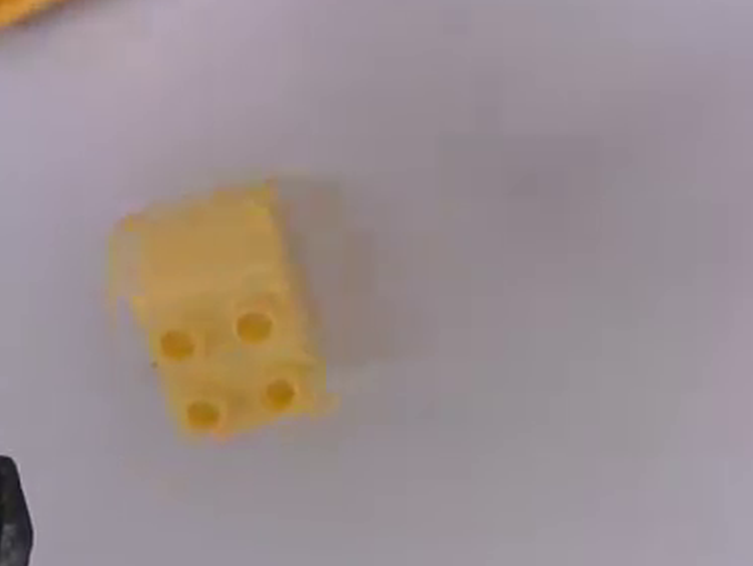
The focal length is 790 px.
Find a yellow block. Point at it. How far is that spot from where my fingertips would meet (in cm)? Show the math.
Where the fingertips would meet: at (414, 498), depth: about 9.5 cm
Yellow block: at (228, 323), depth: about 16.0 cm
Forward = object depth - fingertip depth = 16.0 - 9.5 = 6.5 cm
Right of the fingertips: about -3.7 cm
Down from the fingertips: about -1.2 cm
Distance = sqrt(forward^2 + right^2 + down^2) = sqrt(6.5^2 + (-3.7)^2 + (-1.2)^2) = 7.6 cm
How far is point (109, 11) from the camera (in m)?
0.161
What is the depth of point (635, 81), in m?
0.174
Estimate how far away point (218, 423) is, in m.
0.160
